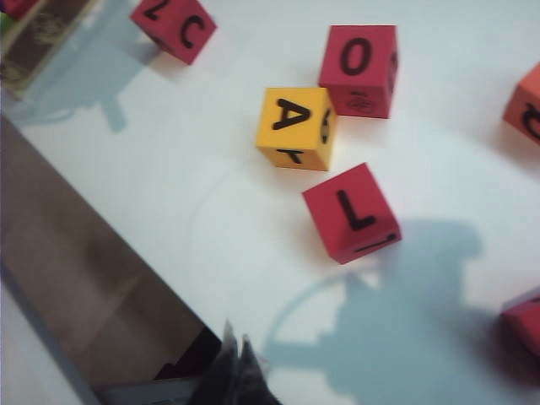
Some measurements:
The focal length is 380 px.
Question: If the robot pushed the yellow block at pixel (295, 137) sideways toward the orange block at pixel (521, 113), would it push to the right or left, as seen by the camera?
Answer: right

Question: An arm moving in from the image's left side grabs the first object it reaches horizontally. Which is it, the red cube at pixel (179, 25) or the orange block at pixel (521, 113)?
Answer: the red cube

Question: Of the pinkish-red block at pixel (359, 71) or the red cube at pixel (179, 25), which one would someone be wrong to call the one on the right in this photo?
Answer: the red cube

Question: Using top-left origin pixel coordinates, which of the red cube at pixel (179, 25) or the orange block at pixel (521, 113) has the maximum vertical coordinate?
Answer: the orange block

Question: A hand reaching in from which edge of the photo is more likely to knock the pinkish-red block at pixel (359, 71), right or left?
Answer: right

